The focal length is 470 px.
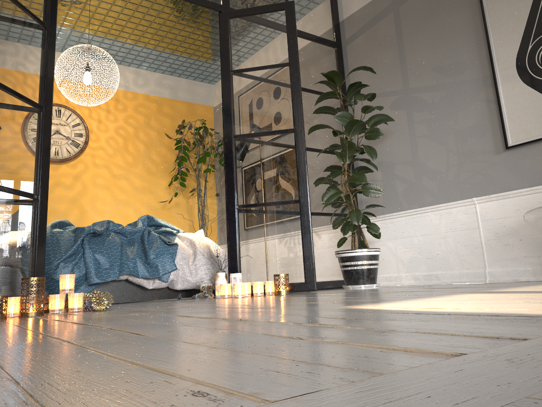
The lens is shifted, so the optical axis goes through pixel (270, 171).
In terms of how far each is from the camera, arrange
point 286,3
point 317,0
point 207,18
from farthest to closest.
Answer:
point 207,18, point 317,0, point 286,3

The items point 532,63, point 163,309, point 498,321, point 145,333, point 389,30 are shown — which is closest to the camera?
point 498,321

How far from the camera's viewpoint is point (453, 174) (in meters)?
3.58

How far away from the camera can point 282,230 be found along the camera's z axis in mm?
3459

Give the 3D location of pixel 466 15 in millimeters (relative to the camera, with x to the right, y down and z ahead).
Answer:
(1500, -1197, 3602)

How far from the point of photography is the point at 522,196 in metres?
3.14

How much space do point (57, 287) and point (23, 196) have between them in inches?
32.1

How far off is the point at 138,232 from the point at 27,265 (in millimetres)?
1155

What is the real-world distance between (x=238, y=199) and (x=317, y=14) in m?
2.17

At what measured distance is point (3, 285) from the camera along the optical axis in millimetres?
2421

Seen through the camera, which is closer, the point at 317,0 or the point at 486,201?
the point at 486,201

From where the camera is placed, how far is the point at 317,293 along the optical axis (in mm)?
3070

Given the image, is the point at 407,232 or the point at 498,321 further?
the point at 407,232

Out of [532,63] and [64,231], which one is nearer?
[532,63]

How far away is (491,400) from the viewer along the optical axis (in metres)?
0.39

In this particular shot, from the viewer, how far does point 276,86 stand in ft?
12.2

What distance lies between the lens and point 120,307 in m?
2.83

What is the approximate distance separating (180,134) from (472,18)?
142 inches

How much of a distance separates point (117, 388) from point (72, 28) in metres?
5.47

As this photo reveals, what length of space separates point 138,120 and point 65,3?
5.78 feet

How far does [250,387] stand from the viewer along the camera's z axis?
49 cm

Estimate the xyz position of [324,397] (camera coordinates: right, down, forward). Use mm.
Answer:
(49, 208, 431)

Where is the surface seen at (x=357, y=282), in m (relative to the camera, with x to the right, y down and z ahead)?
(0.65, 0.84, 3.54)
